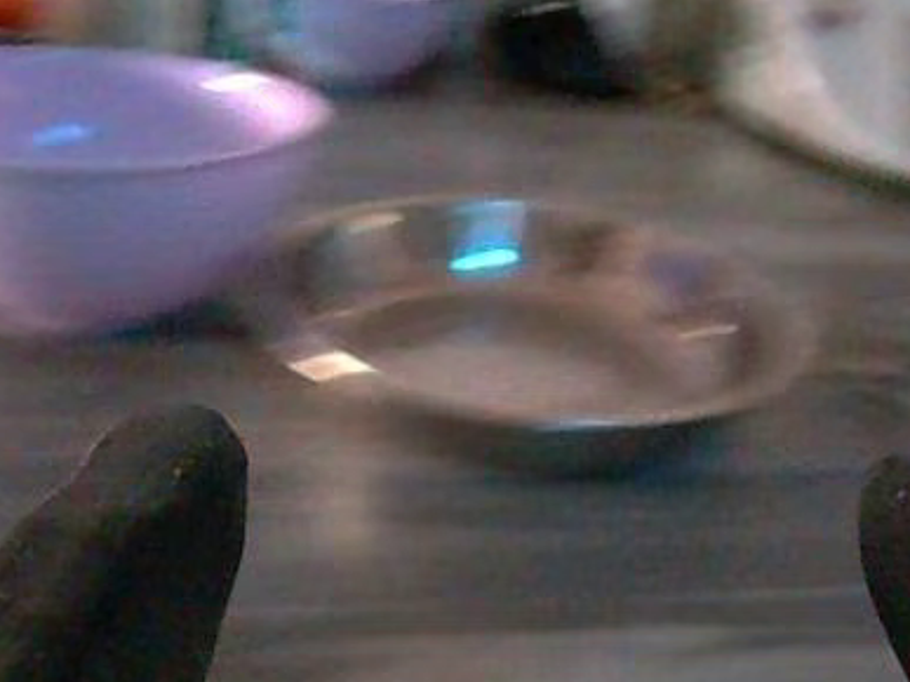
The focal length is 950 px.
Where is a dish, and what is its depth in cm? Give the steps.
Pixel: (565, 339)
Endpoints: (277, 260), (765, 400)
Apparent span = sqrt((765 - 277)**2 + (400 - 260)**2) = 508 px
Real span ~ 14.6 cm
Distance from the camera = focal length * real span / apparent span = 950 * 14.6 / 508 = 27.3 cm
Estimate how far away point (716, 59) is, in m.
0.63
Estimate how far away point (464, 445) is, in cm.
23.2
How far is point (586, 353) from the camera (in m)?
0.30
